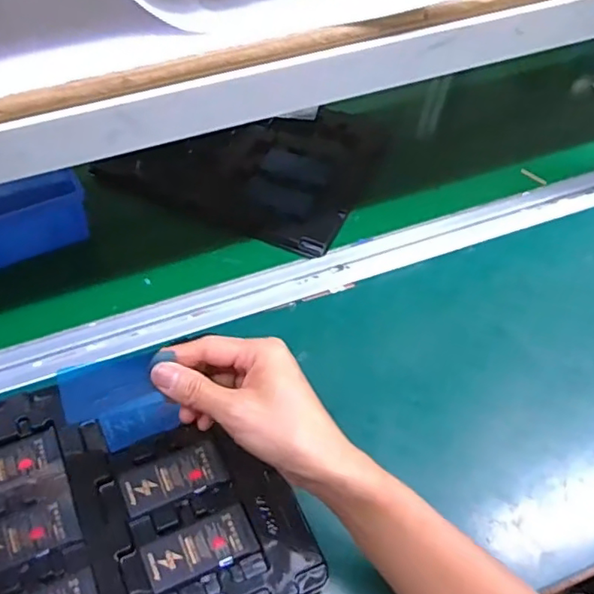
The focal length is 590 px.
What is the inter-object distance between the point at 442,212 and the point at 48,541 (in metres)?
0.484

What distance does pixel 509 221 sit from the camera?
2.082 feet

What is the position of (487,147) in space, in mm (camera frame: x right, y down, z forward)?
(306, -239, 1007)

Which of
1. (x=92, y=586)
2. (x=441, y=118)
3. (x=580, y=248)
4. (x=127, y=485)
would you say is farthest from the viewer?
(x=441, y=118)

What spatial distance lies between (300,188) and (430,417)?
11.03 inches

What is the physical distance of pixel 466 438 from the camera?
1.620 ft

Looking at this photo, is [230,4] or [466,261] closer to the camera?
[230,4]

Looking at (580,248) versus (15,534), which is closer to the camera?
(15,534)

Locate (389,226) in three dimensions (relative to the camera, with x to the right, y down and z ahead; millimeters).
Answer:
(93, -71, 621)

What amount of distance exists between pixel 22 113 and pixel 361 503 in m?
0.310

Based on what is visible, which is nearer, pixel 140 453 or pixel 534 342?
pixel 140 453

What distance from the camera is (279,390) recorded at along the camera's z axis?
346mm

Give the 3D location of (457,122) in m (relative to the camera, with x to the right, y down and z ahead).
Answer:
(0.253, -0.276, 0.989)

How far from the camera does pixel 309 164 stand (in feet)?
2.169

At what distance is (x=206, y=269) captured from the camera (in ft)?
1.870

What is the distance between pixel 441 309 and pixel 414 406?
110 millimetres

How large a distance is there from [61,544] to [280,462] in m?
0.176

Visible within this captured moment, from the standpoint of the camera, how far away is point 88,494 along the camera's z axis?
404mm

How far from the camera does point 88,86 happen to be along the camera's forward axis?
14.12 inches

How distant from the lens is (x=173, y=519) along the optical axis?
0.401 metres

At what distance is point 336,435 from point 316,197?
339 mm

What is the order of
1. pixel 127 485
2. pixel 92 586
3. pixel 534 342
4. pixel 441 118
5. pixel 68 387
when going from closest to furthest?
pixel 92 586, pixel 127 485, pixel 68 387, pixel 534 342, pixel 441 118

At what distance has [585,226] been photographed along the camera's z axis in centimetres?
63.6
